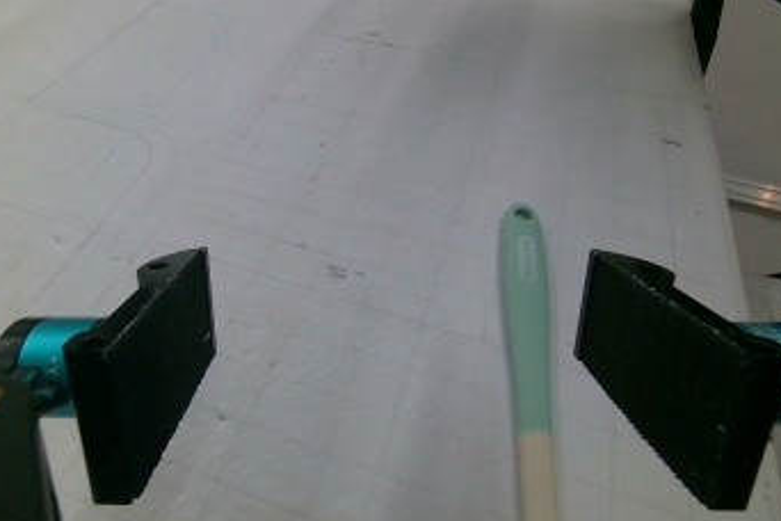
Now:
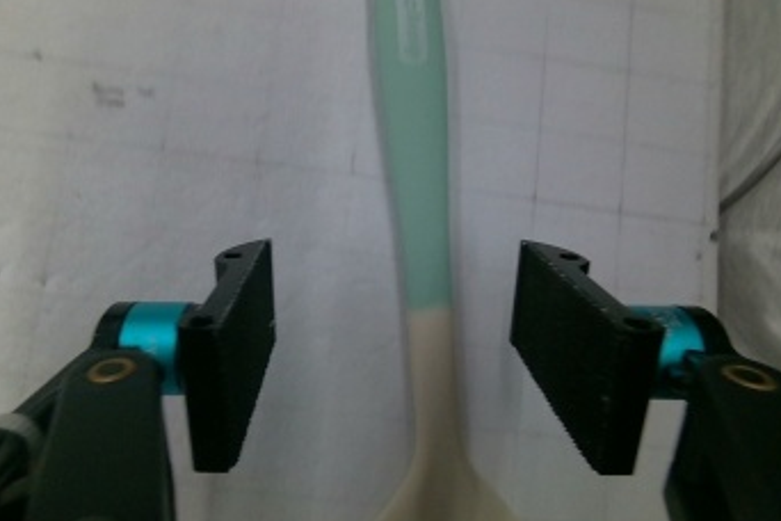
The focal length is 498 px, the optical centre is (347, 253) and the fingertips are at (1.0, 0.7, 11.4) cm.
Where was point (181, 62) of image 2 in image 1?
[383, 262]
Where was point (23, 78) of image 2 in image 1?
[291, 256]
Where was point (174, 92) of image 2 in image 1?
[376, 276]
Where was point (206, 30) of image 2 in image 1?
[400, 248]
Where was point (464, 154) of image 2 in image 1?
[560, 342]
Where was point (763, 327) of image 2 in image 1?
out of view
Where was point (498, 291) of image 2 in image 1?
[588, 439]
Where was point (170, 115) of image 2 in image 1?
[371, 288]
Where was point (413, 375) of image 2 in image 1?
[522, 482]
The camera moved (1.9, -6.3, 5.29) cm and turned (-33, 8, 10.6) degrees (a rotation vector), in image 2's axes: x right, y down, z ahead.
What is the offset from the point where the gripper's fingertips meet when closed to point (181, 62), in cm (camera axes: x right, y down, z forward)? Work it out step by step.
Same point in image 1: (383, 262)
Lens distortion: small
With the camera's turn undone = (383, 262) rotated by (33, -8, -10.6) degrees = (282, -58)
Shift in y = -58 - 62 = -120 px
Pixels from centre = -58 - 253 = -311 px
Depth = (focal length × move down - pixels from centre × move ahead) / shift = (498 × (-6.3) - (-311) × 5.29) / (-120) = (-3137.4 - (-1645.19)) / (-120) = -1492.21 / (-120) = 12.4 cm
Right of the camera = (x - centre x) × depth / focal length = (181 - 347) × 12.4 / 498 = -4.1 cm
Down from the camera = (y - centre y) × depth / focal length = (62 - 253) × 12.4 / 498 = -4.8 cm
Offset = (right, down, depth) - fingertips = (-4.1, -4.8, 12.4) - (1.0, 0.7, 11.4) = (-5.1, -5.5, 1.0) cm
Is that point where the fingertips would close? no
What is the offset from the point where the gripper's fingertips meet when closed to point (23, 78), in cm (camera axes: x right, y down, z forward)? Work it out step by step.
Same point in image 1: (291, 256)
Lens distortion: small
With the camera's turn undone = (291, 256) rotated by (33, -8, -10.6) degrees = (171, -48)
Shift in x = 171 - 23 = 148 px
Pixels from centre = 171 - 347 = -176 px
Depth = (focal length × move right - pixels from centre × move ahead) / shift = (498 × 1.9 - (-176) × 5.29) / 148 = (946.2 - (-931.04)) / 148 = 1877.24 / 148 = 12.7 cm
Right of the camera = (x - centre x) × depth / focal length = (23 - 347) × 12.7 / 498 = -8.3 cm
Down from the camera = (y - centre y) × depth / focal length = (78 - 253) × 12.7 / 498 = -4.5 cm
Offset = (right, down, depth) - fingertips = (-8.3, -4.5, 12.7) - (1.0, 0.7, 11.4) = (-9.3, -5.2, 1.3) cm
Is that point where the fingertips would close? no
